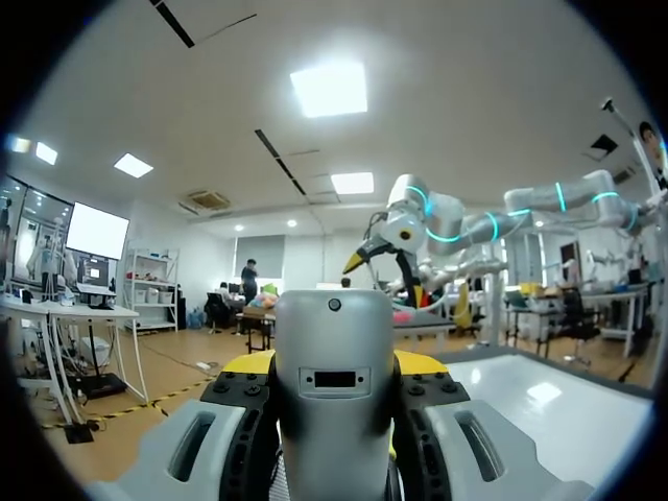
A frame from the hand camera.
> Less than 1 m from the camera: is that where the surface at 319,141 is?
no
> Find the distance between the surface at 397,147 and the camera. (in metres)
2.373
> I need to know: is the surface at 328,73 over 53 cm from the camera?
yes
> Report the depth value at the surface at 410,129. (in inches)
79.7
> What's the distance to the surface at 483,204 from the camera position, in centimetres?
361.8
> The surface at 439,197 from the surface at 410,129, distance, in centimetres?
199.4
